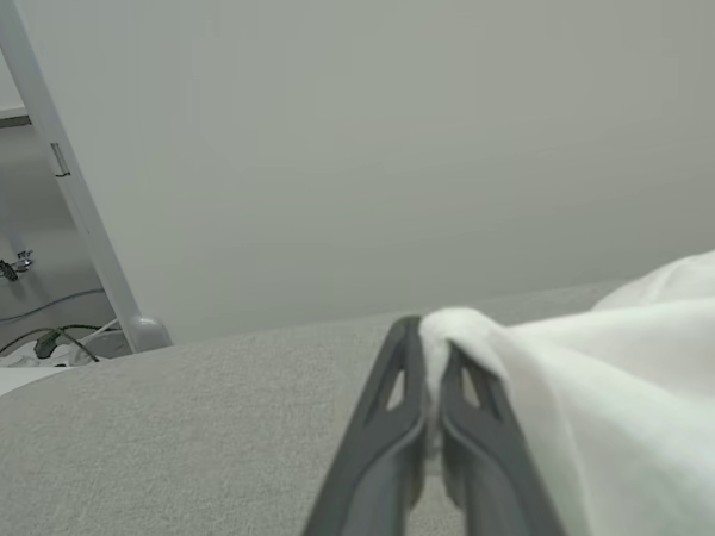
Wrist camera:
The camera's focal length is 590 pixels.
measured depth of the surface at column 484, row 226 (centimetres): 62.6
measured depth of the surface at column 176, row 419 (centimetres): 35.3
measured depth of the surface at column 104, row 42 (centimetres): 54.4
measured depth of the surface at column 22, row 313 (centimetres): 128.3
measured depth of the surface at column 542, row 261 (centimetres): 64.6
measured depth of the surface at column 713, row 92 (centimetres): 54.3
